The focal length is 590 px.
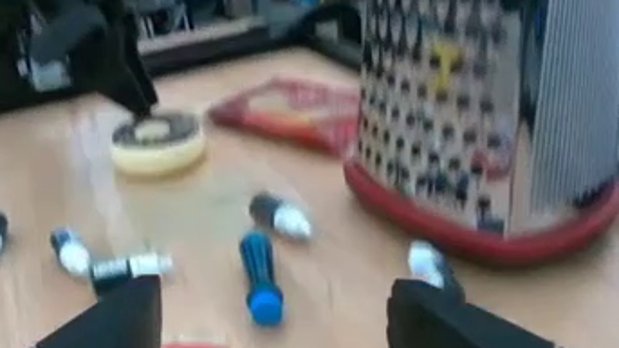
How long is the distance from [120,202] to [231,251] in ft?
0.38

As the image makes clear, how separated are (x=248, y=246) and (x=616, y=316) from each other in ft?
0.62

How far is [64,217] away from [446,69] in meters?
0.28

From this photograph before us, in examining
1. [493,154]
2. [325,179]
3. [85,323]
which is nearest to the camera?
[85,323]

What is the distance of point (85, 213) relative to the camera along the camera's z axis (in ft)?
1.36

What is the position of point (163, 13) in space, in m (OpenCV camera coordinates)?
(-0.572, -0.624, 2.224)

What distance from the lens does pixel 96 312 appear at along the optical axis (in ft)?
0.27

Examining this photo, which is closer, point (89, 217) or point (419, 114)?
point (419, 114)

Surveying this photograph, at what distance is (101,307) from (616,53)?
30.4cm

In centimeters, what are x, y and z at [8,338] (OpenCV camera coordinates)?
(-16.8, 9.2, 29.9)

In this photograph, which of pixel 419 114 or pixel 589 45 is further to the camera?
pixel 419 114

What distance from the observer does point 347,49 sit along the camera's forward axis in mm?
693

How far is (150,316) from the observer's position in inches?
3.46

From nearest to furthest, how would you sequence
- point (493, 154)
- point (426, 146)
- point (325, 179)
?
point (493, 154)
point (426, 146)
point (325, 179)

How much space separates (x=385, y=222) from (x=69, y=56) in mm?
265

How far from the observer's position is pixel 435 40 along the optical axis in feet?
1.04

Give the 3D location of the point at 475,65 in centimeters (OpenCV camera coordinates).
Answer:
(7.9, -5.3, 30.3)

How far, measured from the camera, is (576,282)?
33.0cm

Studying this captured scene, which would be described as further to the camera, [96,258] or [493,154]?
[96,258]

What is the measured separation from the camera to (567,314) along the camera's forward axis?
0.31 m

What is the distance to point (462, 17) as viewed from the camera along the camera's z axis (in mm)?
301

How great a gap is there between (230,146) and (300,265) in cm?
18.4

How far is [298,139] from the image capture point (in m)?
0.50
